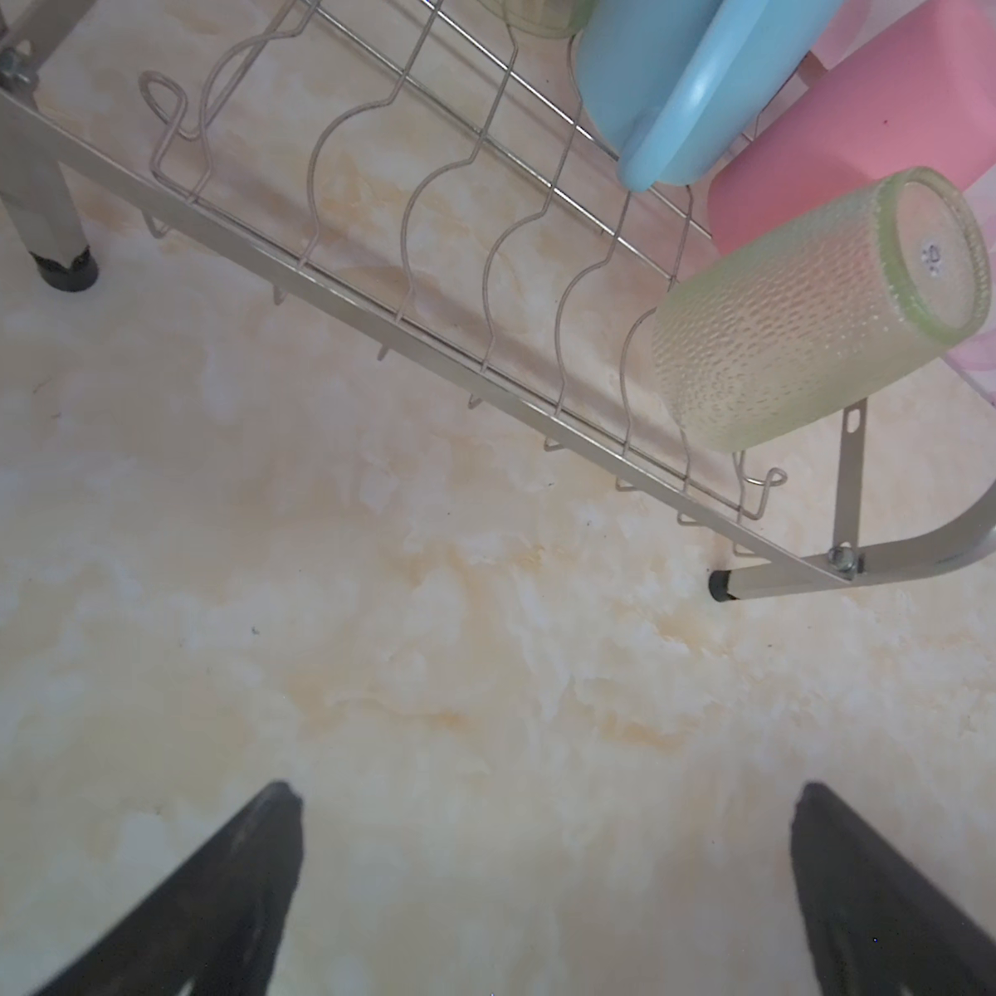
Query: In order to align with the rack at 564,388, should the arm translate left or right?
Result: Right
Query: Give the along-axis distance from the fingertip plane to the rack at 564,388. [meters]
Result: 0.210 m
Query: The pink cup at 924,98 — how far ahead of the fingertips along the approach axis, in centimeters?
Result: 17.3 cm
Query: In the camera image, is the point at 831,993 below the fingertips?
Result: Yes
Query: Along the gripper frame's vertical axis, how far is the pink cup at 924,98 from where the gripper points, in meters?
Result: Up: 0.118 m
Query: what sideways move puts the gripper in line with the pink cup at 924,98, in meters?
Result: Right: 0.140 m
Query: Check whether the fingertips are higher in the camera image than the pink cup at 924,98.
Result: No
